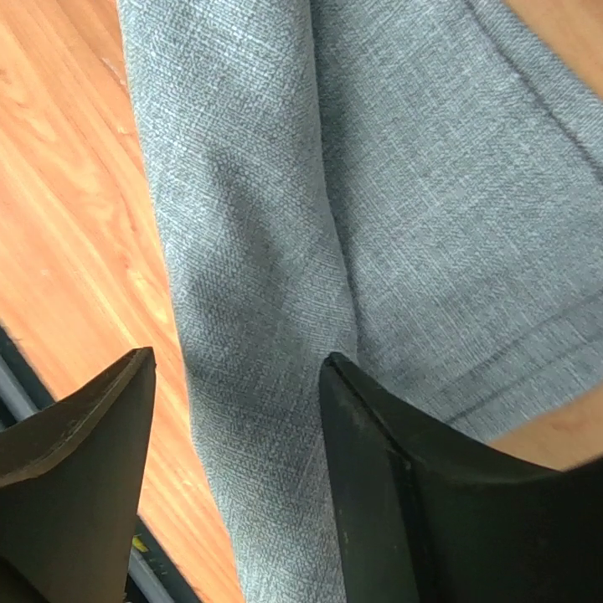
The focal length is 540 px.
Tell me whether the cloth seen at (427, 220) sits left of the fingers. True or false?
False.

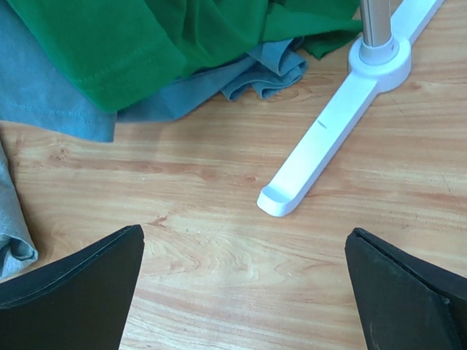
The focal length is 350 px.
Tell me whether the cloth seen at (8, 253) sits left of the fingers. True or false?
True.

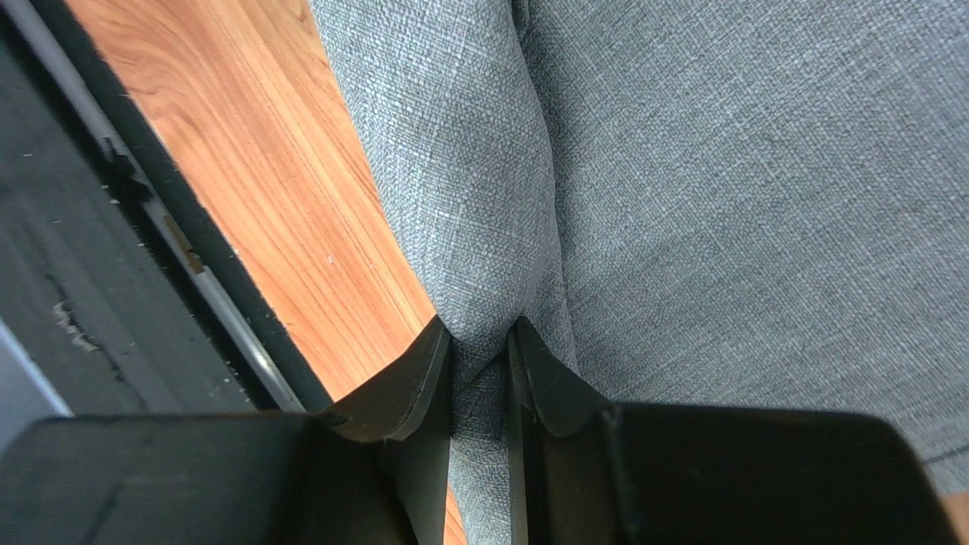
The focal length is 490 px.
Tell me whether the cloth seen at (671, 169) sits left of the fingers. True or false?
False.

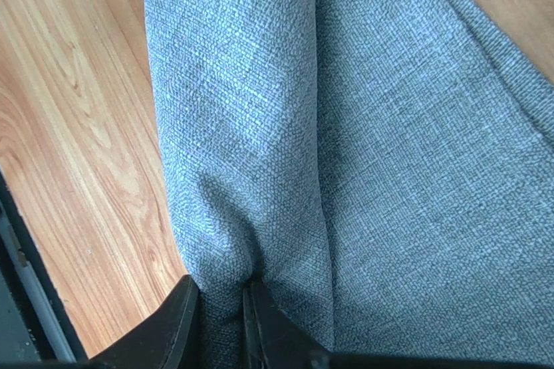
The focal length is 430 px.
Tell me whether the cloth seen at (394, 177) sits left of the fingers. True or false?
False.

